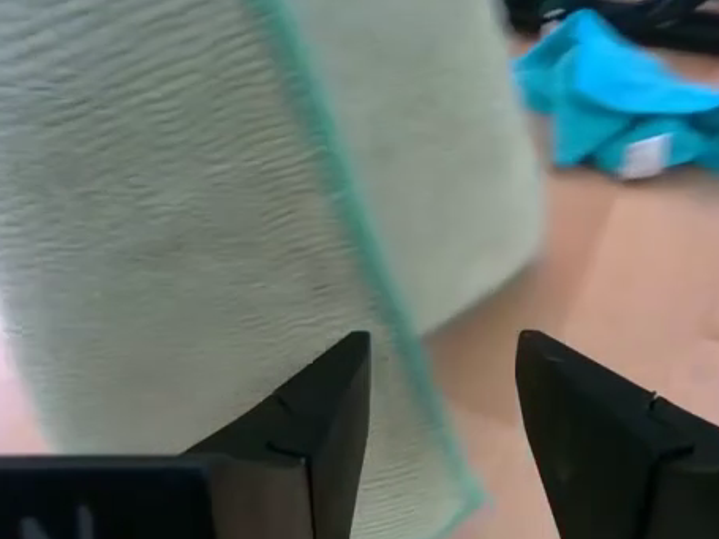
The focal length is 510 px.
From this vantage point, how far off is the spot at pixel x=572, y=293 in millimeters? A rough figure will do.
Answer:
248 mm
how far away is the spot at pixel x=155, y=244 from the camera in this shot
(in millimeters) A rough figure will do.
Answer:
120 mm
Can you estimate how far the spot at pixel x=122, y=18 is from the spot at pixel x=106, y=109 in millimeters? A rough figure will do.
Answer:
18 mm
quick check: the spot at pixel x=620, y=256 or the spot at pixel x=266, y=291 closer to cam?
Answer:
the spot at pixel x=266, y=291
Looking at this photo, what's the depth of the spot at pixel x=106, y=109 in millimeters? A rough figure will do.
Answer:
109 mm
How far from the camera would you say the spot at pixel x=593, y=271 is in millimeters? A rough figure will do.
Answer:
258 mm
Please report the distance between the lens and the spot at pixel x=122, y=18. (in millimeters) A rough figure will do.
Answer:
103 mm
